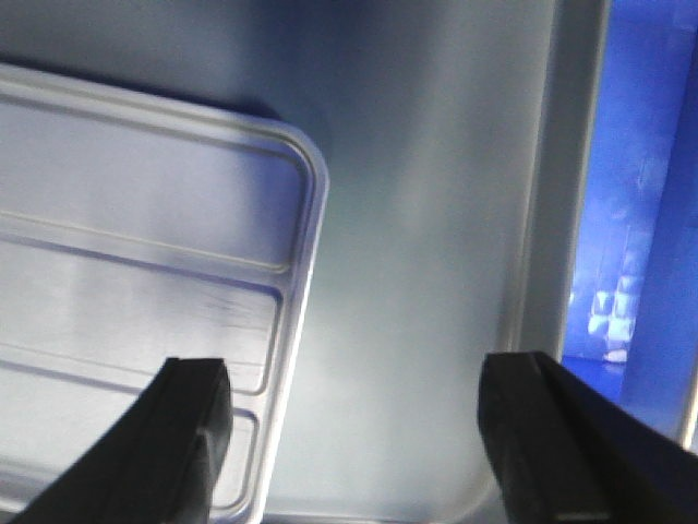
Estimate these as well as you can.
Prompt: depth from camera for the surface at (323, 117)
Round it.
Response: 18 centimeters

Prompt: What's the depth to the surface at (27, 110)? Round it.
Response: 18 centimeters

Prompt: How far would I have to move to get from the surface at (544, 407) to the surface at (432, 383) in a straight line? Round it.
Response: 10 centimeters

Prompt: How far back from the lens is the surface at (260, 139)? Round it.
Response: 18 centimeters

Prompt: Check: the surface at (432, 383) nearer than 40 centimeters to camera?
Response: yes

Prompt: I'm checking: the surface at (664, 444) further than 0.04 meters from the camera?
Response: yes

